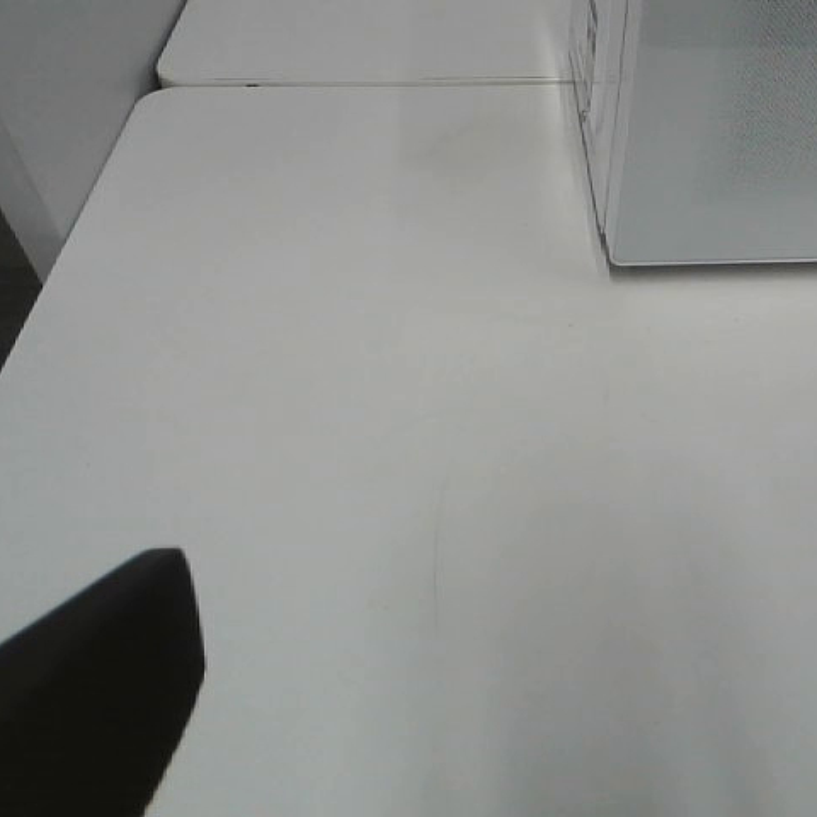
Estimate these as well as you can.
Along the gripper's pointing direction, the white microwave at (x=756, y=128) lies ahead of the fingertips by 36.3 cm.
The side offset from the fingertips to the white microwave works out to 12.9 cm to the right.
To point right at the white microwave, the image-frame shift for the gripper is up.
